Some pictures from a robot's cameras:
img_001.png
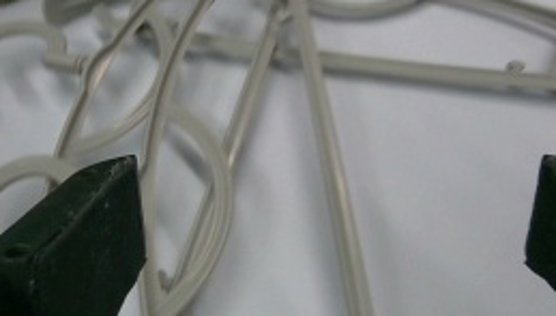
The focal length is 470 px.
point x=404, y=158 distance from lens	261 millimeters
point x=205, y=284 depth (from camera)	228 millimeters
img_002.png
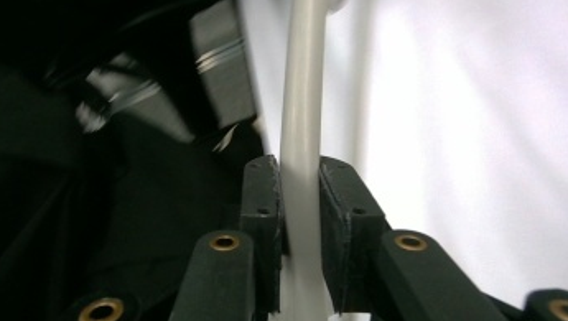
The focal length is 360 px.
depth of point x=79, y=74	458 millimeters
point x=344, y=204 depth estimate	77 millimeters
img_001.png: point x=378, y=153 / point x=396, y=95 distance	46 millimeters
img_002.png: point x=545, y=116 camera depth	215 millimeters
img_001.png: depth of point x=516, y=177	249 millimeters
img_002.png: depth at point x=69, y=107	297 millimeters
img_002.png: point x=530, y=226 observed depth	187 millimeters
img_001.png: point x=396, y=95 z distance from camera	288 millimeters
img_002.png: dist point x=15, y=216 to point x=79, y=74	290 millimeters
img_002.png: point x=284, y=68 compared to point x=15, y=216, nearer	Point x=15, y=216
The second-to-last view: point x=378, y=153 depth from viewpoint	264 millimeters
